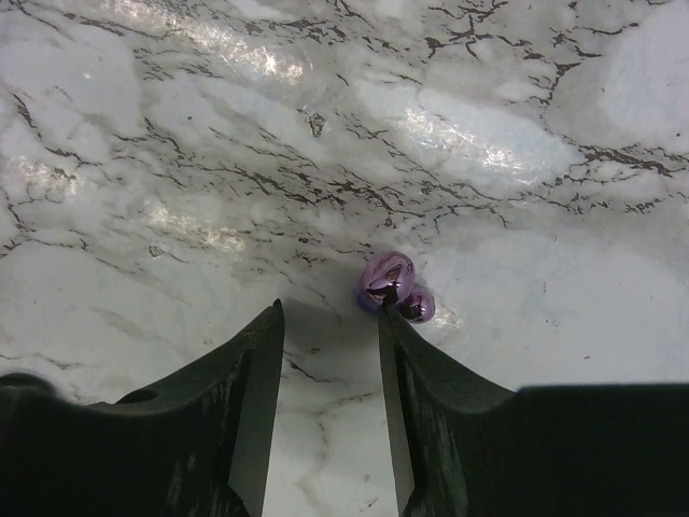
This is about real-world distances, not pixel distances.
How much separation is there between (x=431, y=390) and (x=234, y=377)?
1.56 inches

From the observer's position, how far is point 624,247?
15.0cm

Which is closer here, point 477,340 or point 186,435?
point 186,435

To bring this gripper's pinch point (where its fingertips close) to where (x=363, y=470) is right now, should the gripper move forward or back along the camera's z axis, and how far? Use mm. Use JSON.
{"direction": "forward", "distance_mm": 27}

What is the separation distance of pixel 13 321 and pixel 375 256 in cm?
13.3

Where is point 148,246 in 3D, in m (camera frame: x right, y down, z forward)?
(-0.069, -0.005, 0.145)

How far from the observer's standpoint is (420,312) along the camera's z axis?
151 mm

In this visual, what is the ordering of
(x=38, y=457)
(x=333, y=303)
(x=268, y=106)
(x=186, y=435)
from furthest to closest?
(x=333, y=303) → (x=268, y=106) → (x=186, y=435) → (x=38, y=457)

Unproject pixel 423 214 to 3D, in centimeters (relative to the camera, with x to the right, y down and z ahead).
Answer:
(2.6, -1.6, 14.4)

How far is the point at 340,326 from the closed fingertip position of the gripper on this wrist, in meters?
0.009

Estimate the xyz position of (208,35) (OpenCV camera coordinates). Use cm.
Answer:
(-4.2, -6.8, 12.6)

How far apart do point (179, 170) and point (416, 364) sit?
9.8cm

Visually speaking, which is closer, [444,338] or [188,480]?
[188,480]

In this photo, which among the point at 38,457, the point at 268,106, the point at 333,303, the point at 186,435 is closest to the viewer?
the point at 38,457

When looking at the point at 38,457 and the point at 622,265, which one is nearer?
the point at 38,457

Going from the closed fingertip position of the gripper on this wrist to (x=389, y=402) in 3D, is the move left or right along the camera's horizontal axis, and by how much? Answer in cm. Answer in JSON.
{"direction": "right", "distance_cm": 1.8}

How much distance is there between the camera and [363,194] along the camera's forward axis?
0.141 meters

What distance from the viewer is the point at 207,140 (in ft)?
0.442

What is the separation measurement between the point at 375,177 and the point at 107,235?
3.67 inches

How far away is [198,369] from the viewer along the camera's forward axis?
0.295ft

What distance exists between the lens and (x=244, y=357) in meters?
0.098

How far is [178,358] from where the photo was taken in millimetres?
158

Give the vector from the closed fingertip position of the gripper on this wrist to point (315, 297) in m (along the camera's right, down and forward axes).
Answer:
(-0.005, -0.006, 0.003)

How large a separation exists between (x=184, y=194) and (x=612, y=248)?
0.150 m

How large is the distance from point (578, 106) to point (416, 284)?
7.9cm

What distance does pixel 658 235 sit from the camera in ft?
0.487

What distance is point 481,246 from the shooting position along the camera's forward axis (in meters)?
0.148
